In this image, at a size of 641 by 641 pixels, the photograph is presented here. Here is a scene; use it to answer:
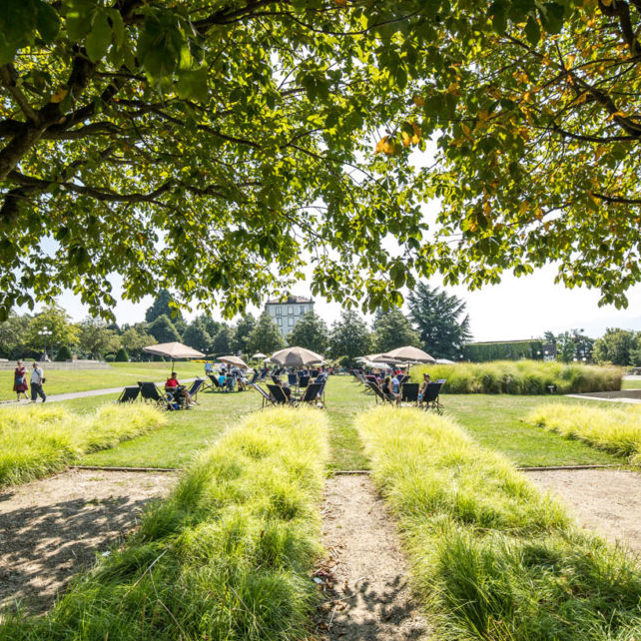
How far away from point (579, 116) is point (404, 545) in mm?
6430

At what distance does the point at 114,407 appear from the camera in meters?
10.1

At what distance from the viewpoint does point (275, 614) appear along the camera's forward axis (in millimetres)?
2664

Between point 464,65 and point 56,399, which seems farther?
point 56,399

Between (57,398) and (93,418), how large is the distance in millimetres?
10144

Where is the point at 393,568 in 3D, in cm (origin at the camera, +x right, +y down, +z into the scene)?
(71, 240, 368)

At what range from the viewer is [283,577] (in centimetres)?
292

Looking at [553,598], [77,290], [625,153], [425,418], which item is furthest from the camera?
[425,418]

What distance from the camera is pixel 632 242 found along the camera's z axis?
539cm

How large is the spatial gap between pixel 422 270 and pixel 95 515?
5078mm

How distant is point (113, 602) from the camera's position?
257 centimetres

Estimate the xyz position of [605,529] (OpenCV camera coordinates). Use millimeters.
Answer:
(3240, 2377, 4308)

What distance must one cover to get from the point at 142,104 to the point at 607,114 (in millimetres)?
6040

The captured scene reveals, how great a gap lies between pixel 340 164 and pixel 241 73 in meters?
1.63

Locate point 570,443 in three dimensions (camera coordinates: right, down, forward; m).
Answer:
(5.69, 2.80, 8.63)

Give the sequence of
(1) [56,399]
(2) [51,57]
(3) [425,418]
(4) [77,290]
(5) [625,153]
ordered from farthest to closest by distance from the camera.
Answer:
(1) [56,399]
(3) [425,418]
(4) [77,290]
(2) [51,57]
(5) [625,153]

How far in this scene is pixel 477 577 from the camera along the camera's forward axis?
2823 mm

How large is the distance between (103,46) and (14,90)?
1768mm

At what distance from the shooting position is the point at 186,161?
4645 mm

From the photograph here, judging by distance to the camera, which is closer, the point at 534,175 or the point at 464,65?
the point at 464,65

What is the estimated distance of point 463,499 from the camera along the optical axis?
418cm

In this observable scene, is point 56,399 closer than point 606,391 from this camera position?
Yes

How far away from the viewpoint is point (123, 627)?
2.32 metres
